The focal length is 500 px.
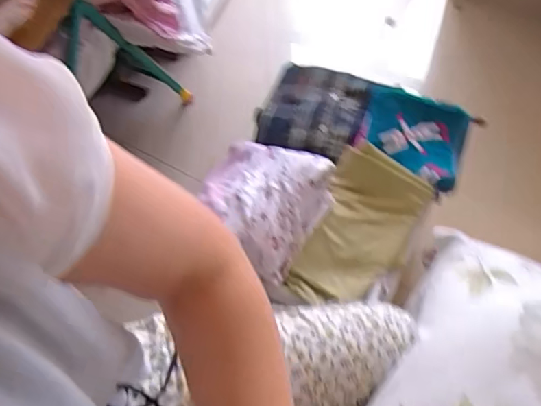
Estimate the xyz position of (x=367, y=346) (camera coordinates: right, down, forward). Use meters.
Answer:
(0.108, 0.160, 0.560)

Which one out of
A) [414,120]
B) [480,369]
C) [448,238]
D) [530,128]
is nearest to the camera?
[480,369]

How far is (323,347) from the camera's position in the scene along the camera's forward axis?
545mm

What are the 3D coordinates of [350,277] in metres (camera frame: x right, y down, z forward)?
(0.126, 0.116, 0.788)

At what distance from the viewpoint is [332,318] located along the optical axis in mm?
579

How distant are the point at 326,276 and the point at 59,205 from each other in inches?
24.31

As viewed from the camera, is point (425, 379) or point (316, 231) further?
point (316, 231)

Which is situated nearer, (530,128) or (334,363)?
(334,363)

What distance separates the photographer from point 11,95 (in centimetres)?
20.0

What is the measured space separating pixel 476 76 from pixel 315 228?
1126 mm

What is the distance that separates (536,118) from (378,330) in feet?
4.408

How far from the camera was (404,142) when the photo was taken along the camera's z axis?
87.0 cm

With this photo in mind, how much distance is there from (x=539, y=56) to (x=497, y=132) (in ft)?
0.934

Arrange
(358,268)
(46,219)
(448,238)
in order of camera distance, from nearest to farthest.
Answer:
(46,219)
(448,238)
(358,268)

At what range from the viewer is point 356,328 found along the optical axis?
569mm

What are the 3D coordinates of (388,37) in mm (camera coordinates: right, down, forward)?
(424, -594, 1807)

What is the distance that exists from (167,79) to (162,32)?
227 millimetres

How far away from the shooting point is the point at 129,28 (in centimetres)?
104.6

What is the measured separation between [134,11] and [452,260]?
0.812 meters

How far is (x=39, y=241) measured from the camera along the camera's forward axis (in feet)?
0.720

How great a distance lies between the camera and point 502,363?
51.1 cm

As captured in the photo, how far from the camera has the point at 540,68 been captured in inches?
59.85

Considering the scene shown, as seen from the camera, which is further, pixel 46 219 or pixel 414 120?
pixel 414 120
